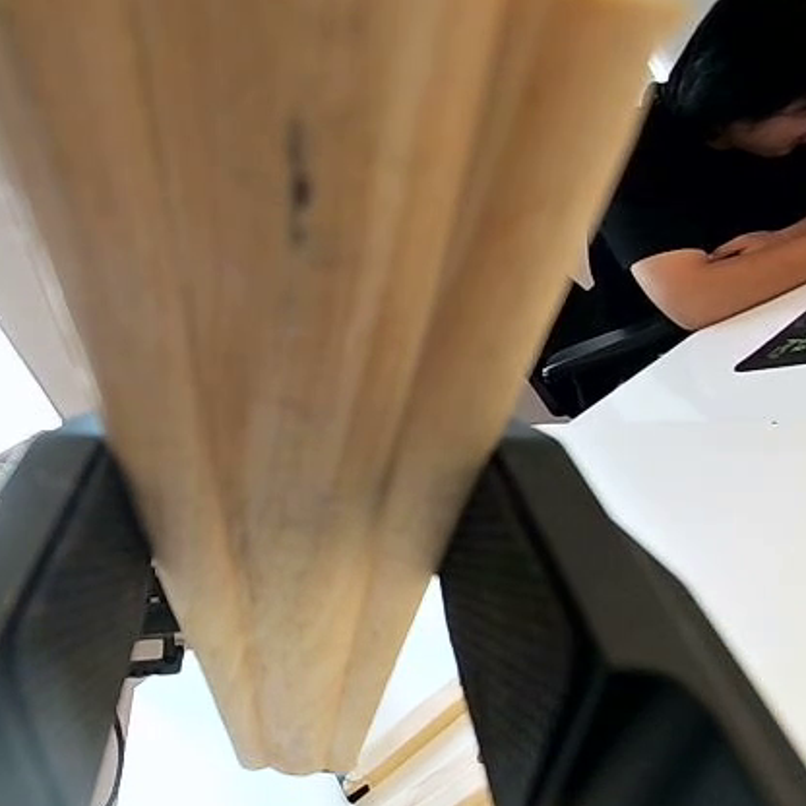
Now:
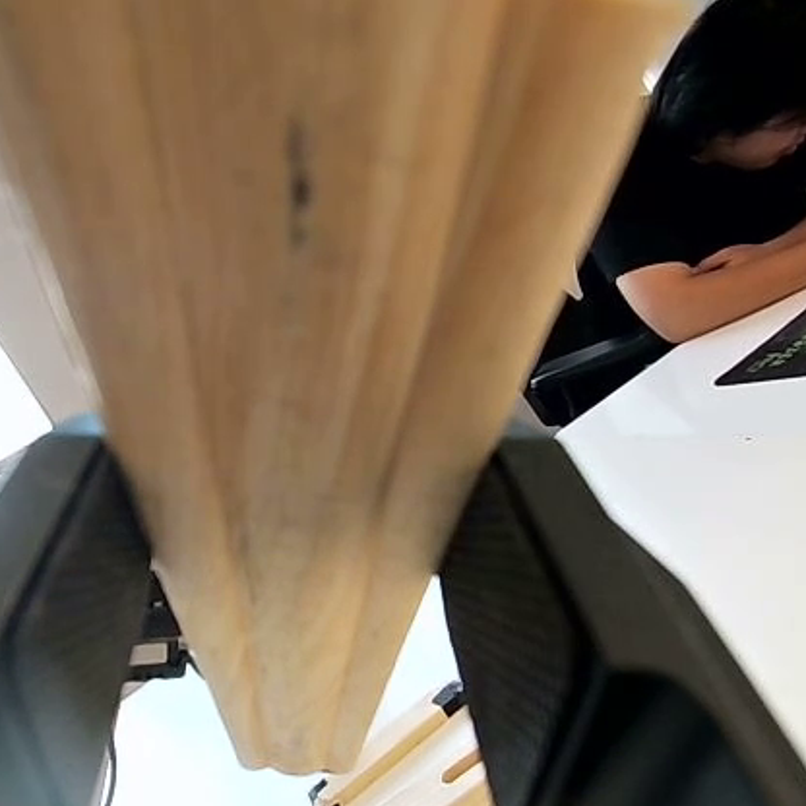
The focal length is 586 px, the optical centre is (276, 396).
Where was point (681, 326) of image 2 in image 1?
[696, 313]
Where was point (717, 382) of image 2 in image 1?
[737, 368]
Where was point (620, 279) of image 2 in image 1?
[635, 266]
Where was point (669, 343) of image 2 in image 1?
[684, 331]
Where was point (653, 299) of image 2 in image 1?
[669, 286]
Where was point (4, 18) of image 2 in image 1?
on the gripper
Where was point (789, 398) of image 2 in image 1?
out of view
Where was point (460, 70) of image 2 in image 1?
on the gripper
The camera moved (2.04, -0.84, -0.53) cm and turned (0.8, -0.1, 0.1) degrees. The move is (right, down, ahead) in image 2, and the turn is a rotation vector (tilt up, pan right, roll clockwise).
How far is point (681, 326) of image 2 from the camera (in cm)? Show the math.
Match in image 1: (696, 313)
Lens distortion: small
Without the rotation = (696, 313) rotated by (-0.8, 0.1, -0.1) degrees = (697, 320)
Shift in x = 697 − 681 = 16 px
Pixels from centre = 697 − 276 = 421 px
Depth = (focal length × move right − pixels from centre × move ahead) / shift = (586 × 2.04 − 421 × (-0.53)) / 16 = (1195.44 − (-223.13)) / 16 = 1418.57 / 16 = 88.7 cm
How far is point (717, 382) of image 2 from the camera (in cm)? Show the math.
Match in image 1: (737, 368)
Lens distortion: small
Without the rotation = (737, 368) rotated by (-0.8, 0.1, -0.1) degrees = (738, 375)
Shift in x = 738 − 717 = 21 px
Pixels from centre = 738 − 276 = 462 px
Depth = (focal length × move right − pixels from centre × move ahead) / shift = (586 × 2.04 − 462 × (-0.53)) / 21 = (1195.44 − (-244.86)) / 21 = 1440.3 / 21 = 68.6 cm
